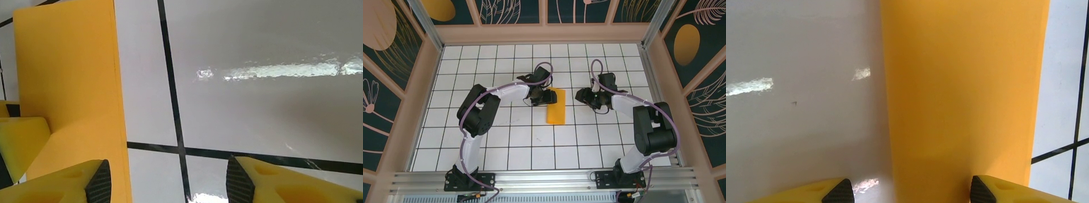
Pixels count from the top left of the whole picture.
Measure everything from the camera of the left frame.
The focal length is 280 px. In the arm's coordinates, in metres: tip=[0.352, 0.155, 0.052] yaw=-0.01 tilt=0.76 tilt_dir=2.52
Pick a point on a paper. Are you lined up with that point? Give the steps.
Paper: at (71, 75)
Where the gripper would land if it went straight down: (225, 140)
Error right in the picture: about -0.106 m
Error up in the picture: about 0.028 m
Picture right, in the arm's axes = (cos(yaw), sin(yaw)) = (cos(-0.01), sin(-0.01)) = (1.000, -0.010)
Picture up, in the arm's axes = (-sin(yaw), cos(yaw)) = (0.010, 1.000)
Move = error right * picture right + error up * picture up = -0.106 * (1.000, -0.010) + 0.028 * (0.010, 1.000) = (-0.106, 0.029) m
Goal = tip + move = (0.352, 0.155) + (-0.106, 0.029) = (0.246, 0.184) m
Distance to move = sqrt((-0.106)^2 + 0.029^2) = 0.110 m
Lined up (within 0.02 m)? 0.110 >= 0.02, so no
